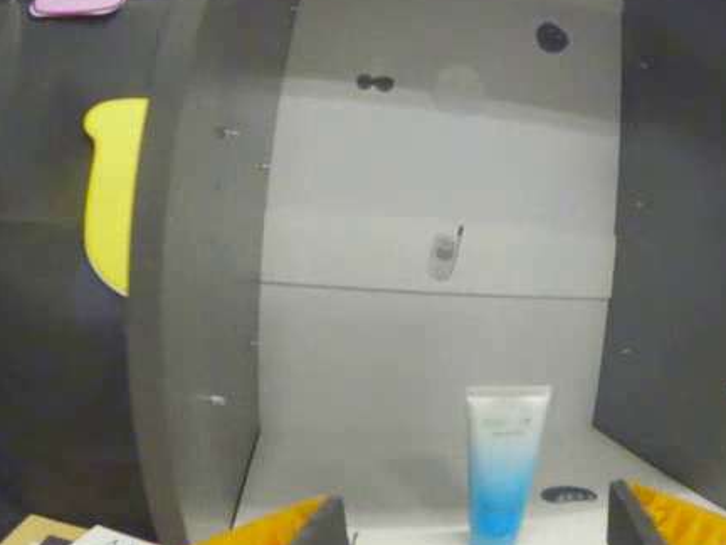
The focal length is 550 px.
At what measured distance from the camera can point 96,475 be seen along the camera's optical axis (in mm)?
785

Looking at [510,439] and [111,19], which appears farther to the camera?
[111,19]

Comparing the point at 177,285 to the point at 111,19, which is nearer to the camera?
the point at 177,285

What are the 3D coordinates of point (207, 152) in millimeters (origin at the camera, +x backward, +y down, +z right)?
(-278, -71, -87)

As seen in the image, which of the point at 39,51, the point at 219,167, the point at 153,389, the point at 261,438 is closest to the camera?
the point at 153,389

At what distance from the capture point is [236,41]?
287 millimetres

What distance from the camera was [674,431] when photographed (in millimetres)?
441

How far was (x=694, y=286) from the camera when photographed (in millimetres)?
432

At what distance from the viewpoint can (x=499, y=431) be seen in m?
0.331

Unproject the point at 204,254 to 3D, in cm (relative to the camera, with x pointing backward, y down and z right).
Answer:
(-30.1, -1.0, -9.2)

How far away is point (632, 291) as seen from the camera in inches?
21.60

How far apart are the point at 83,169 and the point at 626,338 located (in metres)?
0.837

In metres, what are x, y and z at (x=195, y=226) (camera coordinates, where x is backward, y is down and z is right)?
(-0.275, -0.026, -0.089)

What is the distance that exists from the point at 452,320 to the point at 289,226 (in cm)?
21.5

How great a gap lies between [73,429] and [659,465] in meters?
0.859

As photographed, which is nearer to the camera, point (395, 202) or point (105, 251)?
point (395, 202)

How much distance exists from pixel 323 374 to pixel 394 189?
0.801ft

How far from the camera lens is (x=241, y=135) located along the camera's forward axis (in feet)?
1.201

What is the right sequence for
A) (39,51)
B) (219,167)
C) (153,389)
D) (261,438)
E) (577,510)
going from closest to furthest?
1. (153,389)
2. (219,167)
3. (577,510)
4. (261,438)
5. (39,51)

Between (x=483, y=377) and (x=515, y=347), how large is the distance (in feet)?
0.181

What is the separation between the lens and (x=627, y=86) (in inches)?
22.16

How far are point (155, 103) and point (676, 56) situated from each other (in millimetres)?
511

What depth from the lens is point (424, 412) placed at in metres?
0.603
